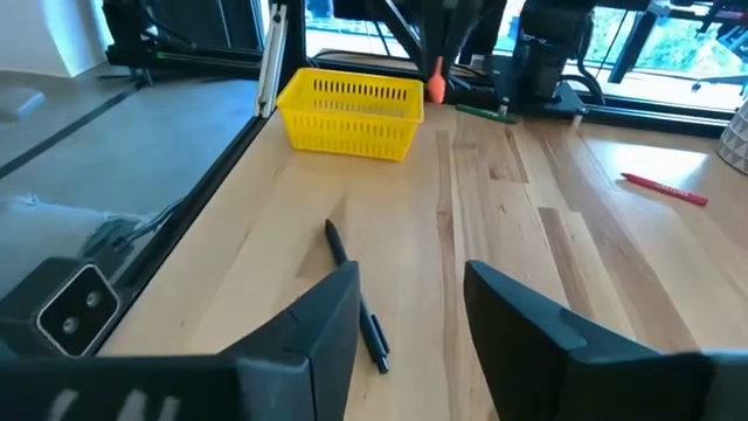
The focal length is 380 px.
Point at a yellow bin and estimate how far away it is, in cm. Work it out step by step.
Position in the image: (362, 116)
Opposite edges: (277, 105), (421, 121)
Span in the image = √((421 - 277)² + (121 - 105)²) = 145 px
Physical span ≈ 14.7 cm
Depth = focal length · physical span / span in the image = 380 · 14.7 / 145 = 38.5 cm
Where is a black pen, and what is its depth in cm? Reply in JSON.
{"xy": [369, 326], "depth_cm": 25.5}
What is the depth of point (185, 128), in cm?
202.9
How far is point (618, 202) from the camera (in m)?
0.402
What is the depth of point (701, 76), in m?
2.898
